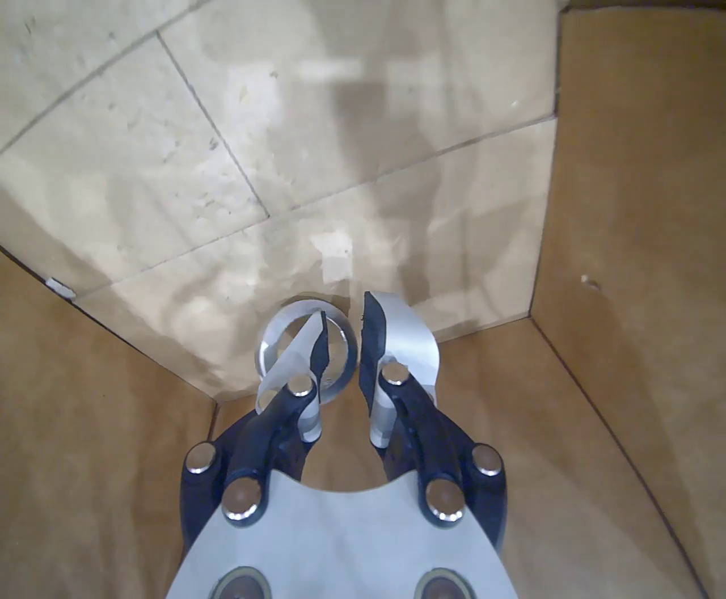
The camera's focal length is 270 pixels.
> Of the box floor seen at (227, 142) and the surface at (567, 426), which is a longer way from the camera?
surface at (567, 426)
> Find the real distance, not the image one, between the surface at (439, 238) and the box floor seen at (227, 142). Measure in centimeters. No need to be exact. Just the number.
9
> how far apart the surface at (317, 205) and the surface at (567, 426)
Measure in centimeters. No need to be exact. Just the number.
15
